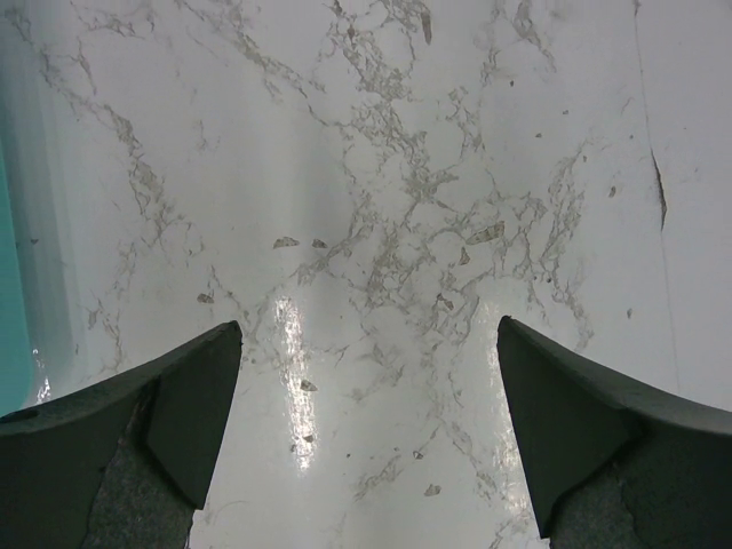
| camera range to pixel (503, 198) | 11 in |
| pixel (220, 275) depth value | 11 in |
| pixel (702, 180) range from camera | 11 in |
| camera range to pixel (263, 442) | 11 in |
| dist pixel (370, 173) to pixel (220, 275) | 4 in |
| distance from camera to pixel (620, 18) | 11 in |
